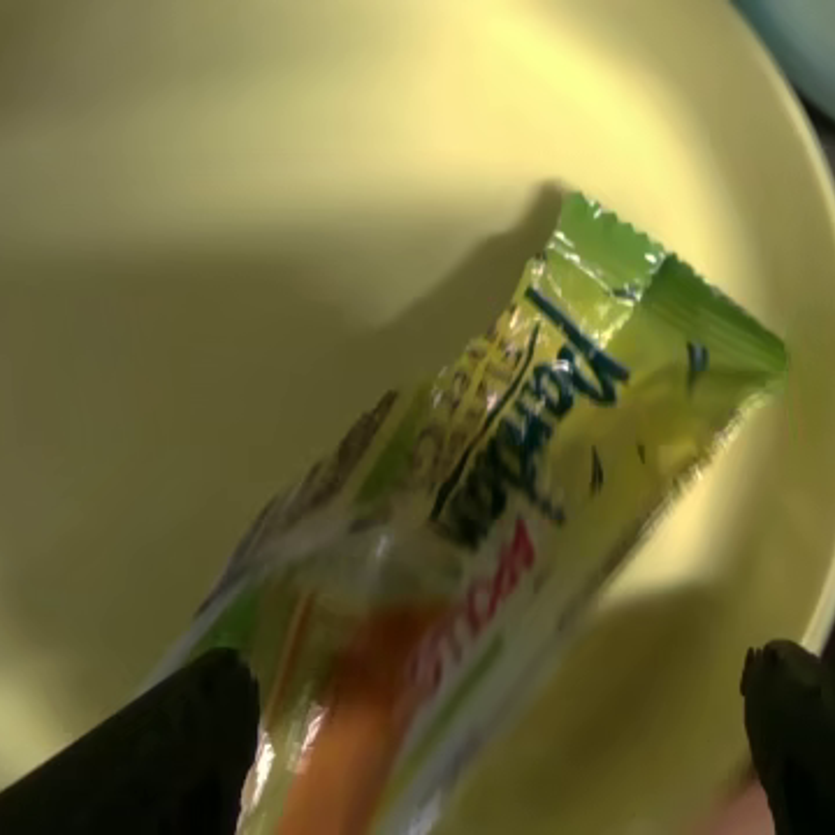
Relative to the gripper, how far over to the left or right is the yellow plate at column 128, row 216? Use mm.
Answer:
The side-to-side move that centers the gripper on the yellow plate at column 128, row 216 is 62mm left.
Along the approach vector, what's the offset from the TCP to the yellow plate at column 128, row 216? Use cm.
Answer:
Projected onto the approach axis, the distance from the fingertips to the yellow plate at column 128, row 216 comes to 6.1cm.
